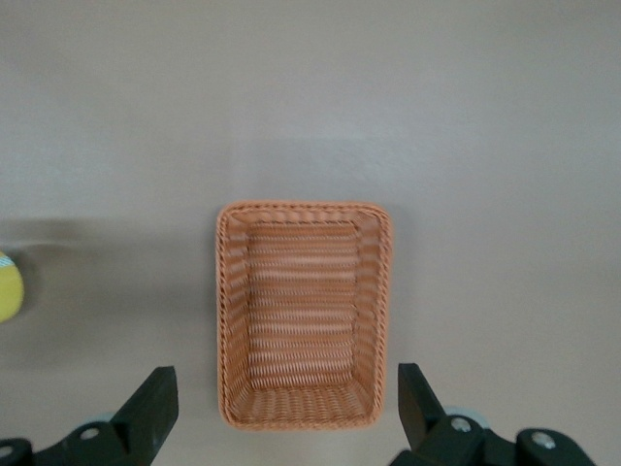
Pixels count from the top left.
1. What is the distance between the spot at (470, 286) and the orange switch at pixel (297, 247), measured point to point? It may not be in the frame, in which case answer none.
none
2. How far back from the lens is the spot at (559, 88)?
561 mm from the camera.
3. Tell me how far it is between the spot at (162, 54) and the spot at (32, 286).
Roughly 409 mm in a straight line.
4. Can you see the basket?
Yes
